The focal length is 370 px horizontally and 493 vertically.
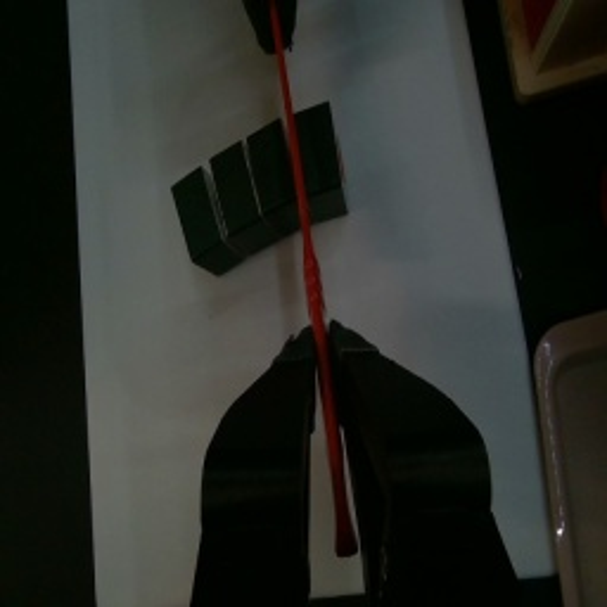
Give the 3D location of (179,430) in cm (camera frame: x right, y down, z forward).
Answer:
(-7.9, 5.9, 23.0)

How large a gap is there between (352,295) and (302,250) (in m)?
0.04

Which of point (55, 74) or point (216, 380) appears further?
point (55, 74)

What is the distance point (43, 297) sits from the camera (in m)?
0.26

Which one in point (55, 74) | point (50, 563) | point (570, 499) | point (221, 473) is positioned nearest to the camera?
point (221, 473)

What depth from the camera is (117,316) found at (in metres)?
0.25

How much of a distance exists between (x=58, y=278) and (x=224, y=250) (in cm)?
14.2

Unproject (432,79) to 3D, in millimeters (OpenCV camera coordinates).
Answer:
(75, -99, 217)

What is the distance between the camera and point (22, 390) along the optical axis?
0.849ft

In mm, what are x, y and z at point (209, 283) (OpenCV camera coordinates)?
(-61, -10, 234)

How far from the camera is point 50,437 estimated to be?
0.821 ft

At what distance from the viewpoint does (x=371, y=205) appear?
0.22 meters

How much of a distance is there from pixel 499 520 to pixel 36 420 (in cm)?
29.4

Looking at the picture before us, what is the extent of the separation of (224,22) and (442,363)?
217 millimetres

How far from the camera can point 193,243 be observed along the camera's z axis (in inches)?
7.75

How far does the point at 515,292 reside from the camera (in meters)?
0.20

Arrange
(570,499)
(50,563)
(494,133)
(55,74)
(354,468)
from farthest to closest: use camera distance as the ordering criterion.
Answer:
(55,74) → (50,563) → (494,133) → (570,499) → (354,468)

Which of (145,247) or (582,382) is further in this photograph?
(145,247)

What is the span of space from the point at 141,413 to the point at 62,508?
0.07 metres

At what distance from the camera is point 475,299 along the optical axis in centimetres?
20.1

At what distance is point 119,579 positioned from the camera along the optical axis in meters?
0.23

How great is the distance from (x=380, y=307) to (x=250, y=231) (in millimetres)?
79

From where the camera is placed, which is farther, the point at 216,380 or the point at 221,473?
the point at 216,380
